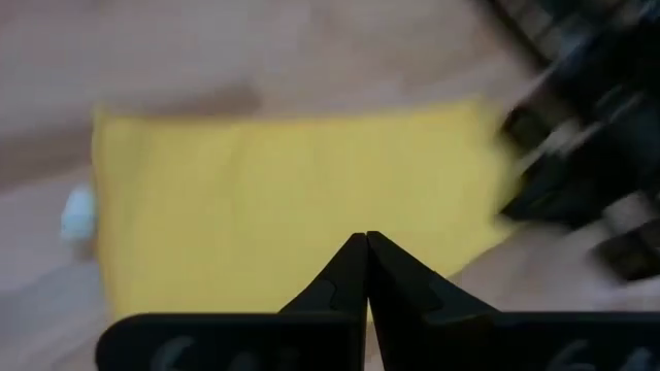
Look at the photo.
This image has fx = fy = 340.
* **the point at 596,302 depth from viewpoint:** 345 millimeters
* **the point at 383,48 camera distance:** 360 millimeters
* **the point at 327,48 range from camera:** 315 millimeters
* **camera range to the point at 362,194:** 256 millimeters
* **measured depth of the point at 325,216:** 231 millimeters
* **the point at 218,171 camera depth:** 208 millimeters
